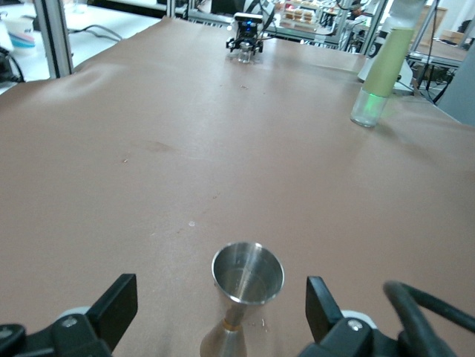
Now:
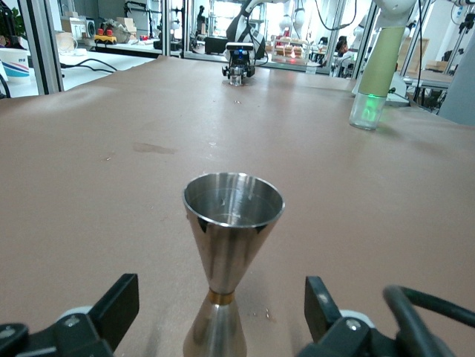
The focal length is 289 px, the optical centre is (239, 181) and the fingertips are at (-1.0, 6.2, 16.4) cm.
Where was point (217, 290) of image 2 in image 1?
[229, 322]
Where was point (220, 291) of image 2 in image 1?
[232, 323]
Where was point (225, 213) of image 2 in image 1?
[241, 268]
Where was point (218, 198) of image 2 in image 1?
[236, 258]
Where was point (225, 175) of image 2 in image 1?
[242, 243]
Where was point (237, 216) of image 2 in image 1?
[251, 274]
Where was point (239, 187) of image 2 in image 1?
[253, 252]
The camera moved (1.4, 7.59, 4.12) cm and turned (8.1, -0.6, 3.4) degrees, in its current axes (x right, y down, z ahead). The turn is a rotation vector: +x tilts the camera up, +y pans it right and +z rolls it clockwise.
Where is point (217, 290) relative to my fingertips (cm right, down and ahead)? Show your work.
Match in image 1: (229, 322)
Lens distortion: small
Without the rotation = (229, 322) rotated by (-8.1, 0.6, -3.4) degrees = (242, 377)
Disparity in y = 377 - 290 = 87 px
Pixels from centre = 377 - 181 = 196 px
Depth = (focal length · move down - pixels from centre · move ahead) / disparity = (289 · 7.59 - 196 · 4.12) / 87 = (2193.51 - 807.52) / 87 = 1385.99 / 87 = 15.9 cm
Right of the camera = (x - centre x) · depth / focal length = (217 - 239) · 15.9 / 289 = -1.2 cm
Down from the camera = (y - centre y) · depth / focal length = (290 - 181) · 15.9 / 289 = 6.0 cm
Offset = (right, down, depth) - fingertips = (-1.2, 6.0, 15.9) - (-1.0, 6.2, 16.4) = (-0.2, -0.2, -0.5) cm
Is that point where the fingertips would close? yes
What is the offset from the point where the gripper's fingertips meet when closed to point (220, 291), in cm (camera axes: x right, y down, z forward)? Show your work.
Match in image 1: (232, 323)
Lens distortion: small
Without the rotation = (232, 323) rotated by (-8.1, 0.6, -3.4) degrees = (245, 378)
Disparity in y = 378 - 291 = 87 px
Pixels from centre = 378 - 181 = 197 px
Depth = (focal length · move down - pixels from centre · move ahead) / disparity = (289 · 7.59 - 197 · 4.12) / 87 = (2193.51 - 811.64) / 87 = 1381.87 / 87 = 15.9 cm
Right of the camera = (x - centre x) · depth / focal length = (220 - 239) · 15.9 / 289 = -1.0 cm
Down from the camera = (y - centre y) · depth / focal length = (291 - 181) · 15.9 / 289 = 6.1 cm
Offset = (right, down, depth) - fingertips = (-1.0, 6.1, 15.9) - (-1.0, 6.2, 16.4) = (0.0, -0.1, -0.5) cm
Is that point where the fingertips would close? yes
